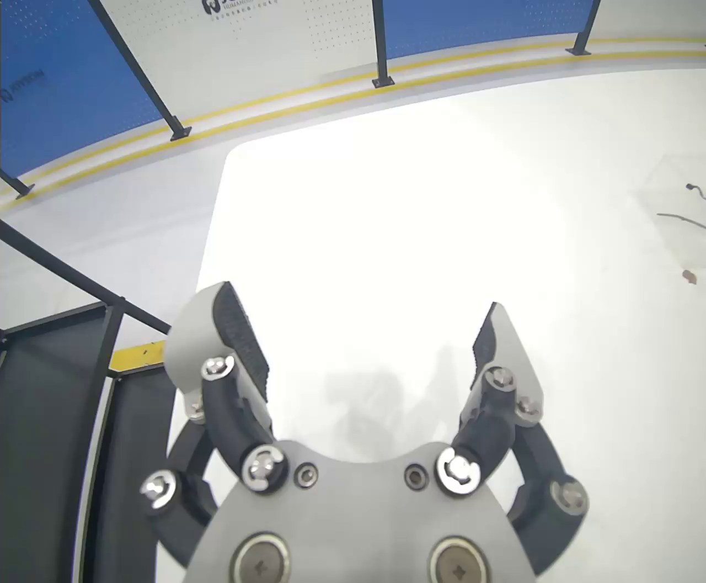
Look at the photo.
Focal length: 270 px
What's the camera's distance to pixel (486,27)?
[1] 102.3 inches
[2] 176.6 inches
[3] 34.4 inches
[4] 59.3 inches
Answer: 4
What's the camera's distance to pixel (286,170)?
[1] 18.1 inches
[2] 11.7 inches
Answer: 2
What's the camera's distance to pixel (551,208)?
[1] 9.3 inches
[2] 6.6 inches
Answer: 1
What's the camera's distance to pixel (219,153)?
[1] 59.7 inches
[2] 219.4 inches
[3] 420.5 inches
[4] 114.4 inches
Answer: 1
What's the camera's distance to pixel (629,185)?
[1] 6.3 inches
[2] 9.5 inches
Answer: 2
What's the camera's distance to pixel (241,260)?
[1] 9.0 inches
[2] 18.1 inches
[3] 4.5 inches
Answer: 1
